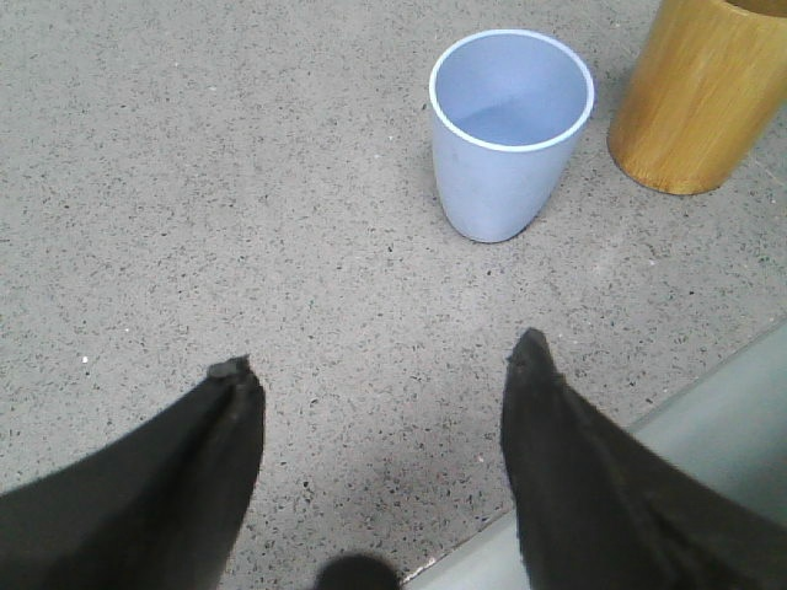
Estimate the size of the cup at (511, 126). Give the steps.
Physical size ~ 11.3 cm
Endpoints: (511, 30), (511, 236)
Apparent size = 236 - 30 = 206 px
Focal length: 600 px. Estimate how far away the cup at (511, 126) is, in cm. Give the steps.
Depth = focal length * physical size / apparent size = 600 * 11.3 / 206 = 32.9 cm
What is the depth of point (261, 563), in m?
0.29
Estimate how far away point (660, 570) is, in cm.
6.5
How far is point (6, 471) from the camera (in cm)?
31.4
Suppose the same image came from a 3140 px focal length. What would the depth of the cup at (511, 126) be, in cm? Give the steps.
Depth = focal length * physical size / apparent size = 3140 * 11.3 / 206 = 172.2 cm
